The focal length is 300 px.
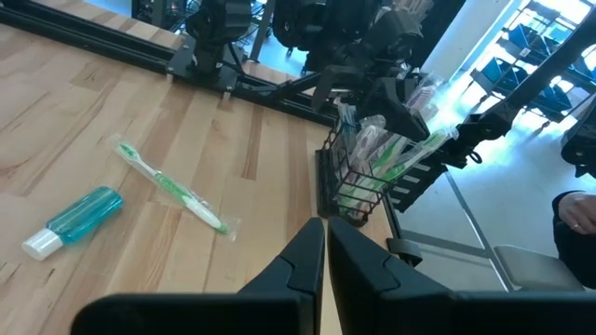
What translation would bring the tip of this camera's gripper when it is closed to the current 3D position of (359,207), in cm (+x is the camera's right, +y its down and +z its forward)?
(7.8, 3.6, 33.6)

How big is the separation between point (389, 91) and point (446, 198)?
2150mm

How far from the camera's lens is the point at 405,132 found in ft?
1.128

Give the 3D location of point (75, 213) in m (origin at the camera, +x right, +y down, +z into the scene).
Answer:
(-0.227, 0.044, 0.302)

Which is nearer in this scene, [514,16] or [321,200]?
[321,200]

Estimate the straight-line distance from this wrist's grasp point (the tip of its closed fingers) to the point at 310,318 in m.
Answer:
0.075

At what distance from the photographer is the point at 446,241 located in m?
1.870

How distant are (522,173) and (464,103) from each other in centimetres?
99.8

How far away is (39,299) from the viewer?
0.849ft

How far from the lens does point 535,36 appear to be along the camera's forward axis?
3.489 m

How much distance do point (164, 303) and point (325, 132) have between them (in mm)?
606

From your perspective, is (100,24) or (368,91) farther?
(100,24)

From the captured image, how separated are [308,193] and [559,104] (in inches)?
186.79

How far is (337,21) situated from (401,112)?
150 mm

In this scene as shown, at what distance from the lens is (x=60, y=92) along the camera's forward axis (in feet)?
1.429

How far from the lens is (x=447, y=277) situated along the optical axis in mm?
1648

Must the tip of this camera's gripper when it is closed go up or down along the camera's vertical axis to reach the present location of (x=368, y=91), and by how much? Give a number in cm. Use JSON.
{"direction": "up", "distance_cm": 11.0}

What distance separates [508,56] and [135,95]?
439.0 centimetres

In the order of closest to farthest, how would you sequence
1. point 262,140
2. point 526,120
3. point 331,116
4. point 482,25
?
point 262,140 → point 331,116 → point 482,25 → point 526,120

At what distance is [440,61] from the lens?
3.744 meters

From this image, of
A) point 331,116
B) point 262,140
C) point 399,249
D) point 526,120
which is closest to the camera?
point 399,249

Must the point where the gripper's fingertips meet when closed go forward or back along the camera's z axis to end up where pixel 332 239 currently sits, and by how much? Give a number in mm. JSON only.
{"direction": "back", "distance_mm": 19}

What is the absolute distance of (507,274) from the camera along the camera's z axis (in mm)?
656

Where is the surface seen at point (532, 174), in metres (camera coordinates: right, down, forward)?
(2.499, 0.045, 3.212)

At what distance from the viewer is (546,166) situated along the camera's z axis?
140.12 inches

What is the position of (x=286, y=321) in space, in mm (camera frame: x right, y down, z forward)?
(-2, 18, 35)

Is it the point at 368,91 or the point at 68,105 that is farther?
the point at 68,105
